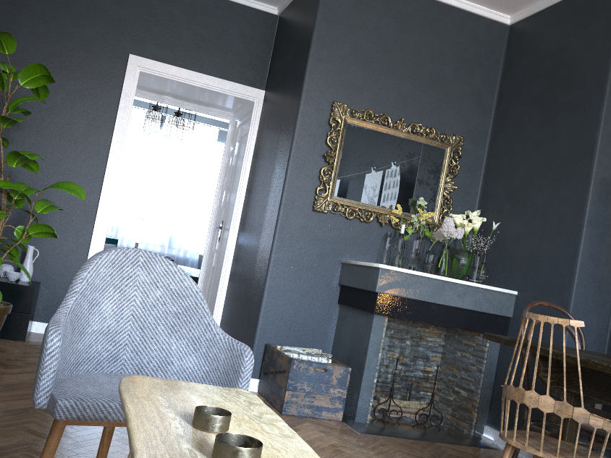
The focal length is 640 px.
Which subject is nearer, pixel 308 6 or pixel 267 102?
pixel 308 6

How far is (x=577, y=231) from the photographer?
150 inches

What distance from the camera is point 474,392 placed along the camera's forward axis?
4.22 m

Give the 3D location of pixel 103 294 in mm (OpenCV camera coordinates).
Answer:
(-637, 208, 2006)

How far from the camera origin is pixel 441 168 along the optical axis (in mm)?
4690

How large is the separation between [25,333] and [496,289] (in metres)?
3.17

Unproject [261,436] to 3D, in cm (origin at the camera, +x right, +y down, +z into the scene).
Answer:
(-8, 36, 110)

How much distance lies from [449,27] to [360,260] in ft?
6.02

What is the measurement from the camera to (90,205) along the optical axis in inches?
196

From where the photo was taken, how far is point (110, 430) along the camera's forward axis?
6.66ft

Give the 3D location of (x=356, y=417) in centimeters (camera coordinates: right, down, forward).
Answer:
(31, 114, 389)

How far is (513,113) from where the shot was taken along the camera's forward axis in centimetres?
463

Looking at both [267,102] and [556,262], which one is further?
[267,102]

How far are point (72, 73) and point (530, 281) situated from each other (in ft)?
12.1

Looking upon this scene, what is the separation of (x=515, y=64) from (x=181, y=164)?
239 inches

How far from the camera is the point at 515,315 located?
416 cm

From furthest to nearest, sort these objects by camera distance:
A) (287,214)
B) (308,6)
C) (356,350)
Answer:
1. (308,6)
2. (287,214)
3. (356,350)

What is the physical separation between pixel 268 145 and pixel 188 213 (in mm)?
5065

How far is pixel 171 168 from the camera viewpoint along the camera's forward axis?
380 inches

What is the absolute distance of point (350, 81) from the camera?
14.7ft

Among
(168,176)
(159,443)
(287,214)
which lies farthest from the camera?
(168,176)

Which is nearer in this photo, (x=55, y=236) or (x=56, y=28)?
(x=55, y=236)

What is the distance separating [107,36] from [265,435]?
181 inches
